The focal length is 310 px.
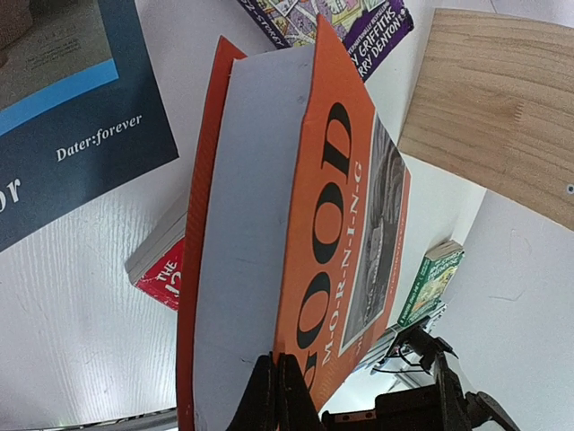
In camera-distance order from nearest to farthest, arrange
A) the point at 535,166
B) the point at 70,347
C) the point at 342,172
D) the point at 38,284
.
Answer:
the point at 342,172, the point at 38,284, the point at 70,347, the point at 535,166

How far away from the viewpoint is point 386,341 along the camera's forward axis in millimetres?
642

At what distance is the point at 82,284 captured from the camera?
0.624ft

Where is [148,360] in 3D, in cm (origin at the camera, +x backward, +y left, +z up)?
(-25.6, 12.9, -14.8)

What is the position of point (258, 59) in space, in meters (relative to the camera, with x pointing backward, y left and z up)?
(-0.097, 0.007, 0.052)

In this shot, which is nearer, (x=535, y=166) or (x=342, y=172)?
(x=342, y=172)

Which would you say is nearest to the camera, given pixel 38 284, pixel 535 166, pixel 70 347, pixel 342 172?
pixel 342 172

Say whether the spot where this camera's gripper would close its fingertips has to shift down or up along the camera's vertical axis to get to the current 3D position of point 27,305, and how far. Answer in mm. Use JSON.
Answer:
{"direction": "down", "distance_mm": 19}

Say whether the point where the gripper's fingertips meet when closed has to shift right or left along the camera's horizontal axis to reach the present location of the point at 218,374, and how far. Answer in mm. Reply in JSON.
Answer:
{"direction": "left", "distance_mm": 22}

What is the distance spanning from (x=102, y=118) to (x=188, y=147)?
0.254 ft

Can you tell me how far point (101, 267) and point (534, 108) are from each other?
410mm

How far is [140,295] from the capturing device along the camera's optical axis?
22.5 centimetres

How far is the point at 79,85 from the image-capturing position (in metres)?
0.114

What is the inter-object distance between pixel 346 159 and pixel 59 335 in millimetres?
251

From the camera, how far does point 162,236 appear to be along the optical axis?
0.216m

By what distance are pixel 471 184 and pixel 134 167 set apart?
66.9cm

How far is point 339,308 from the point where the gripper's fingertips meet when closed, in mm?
49

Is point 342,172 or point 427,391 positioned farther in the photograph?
point 427,391

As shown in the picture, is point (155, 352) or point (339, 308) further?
point (155, 352)

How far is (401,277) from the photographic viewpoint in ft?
1.765

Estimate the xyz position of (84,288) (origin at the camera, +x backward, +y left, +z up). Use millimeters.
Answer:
(-192, 146, -59)

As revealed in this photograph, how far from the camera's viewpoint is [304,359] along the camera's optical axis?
0.347 feet

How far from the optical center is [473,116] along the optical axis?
0.273 m

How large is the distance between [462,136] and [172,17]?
0.297 m

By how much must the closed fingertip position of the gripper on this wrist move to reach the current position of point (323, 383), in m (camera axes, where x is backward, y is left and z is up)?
(-0.042, -0.022, -0.035)

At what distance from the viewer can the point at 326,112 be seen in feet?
0.320

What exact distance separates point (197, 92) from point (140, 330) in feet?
0.668
